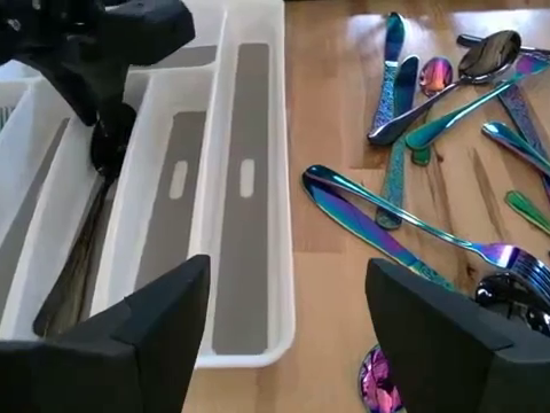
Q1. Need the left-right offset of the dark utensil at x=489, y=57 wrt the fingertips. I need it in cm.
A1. Right by 22.1 centimeters

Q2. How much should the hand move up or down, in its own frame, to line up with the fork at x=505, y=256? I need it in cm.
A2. Down by 5.2 centimeters

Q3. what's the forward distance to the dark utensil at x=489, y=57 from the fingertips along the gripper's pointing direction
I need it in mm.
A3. 299 millimeters

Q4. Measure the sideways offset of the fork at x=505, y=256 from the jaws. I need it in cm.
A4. Right by 15.0 centimeters

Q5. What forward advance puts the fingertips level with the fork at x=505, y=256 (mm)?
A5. 115 millimeters

